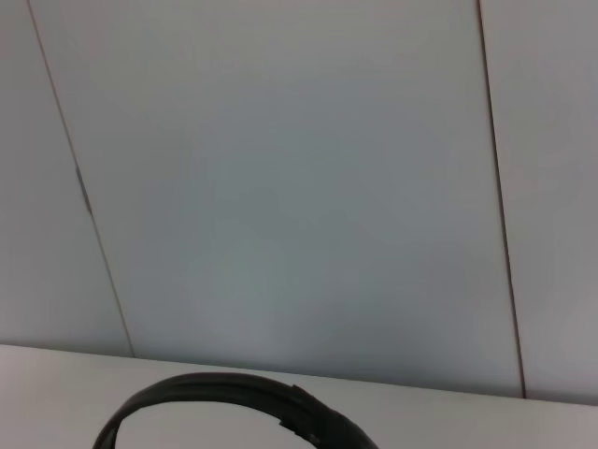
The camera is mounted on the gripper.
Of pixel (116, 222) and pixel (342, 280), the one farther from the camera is pixel (116, 222).
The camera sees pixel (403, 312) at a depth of 0.449 meters.
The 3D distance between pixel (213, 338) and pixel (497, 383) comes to 0.265 meters.
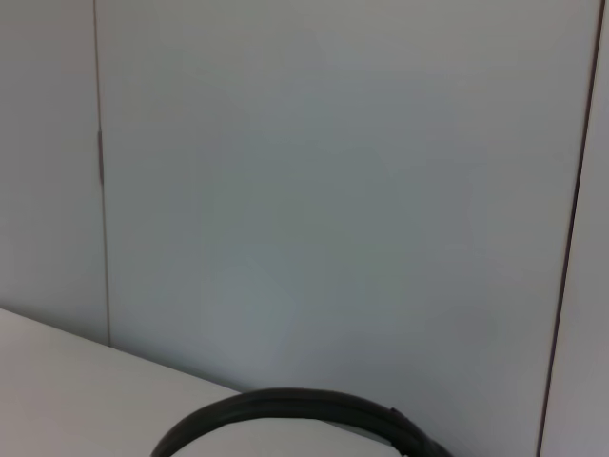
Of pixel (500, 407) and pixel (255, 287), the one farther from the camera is pixel (255, 287).
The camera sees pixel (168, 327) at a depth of 0.530 meters.
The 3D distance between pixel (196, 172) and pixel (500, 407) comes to 0.293 meters.
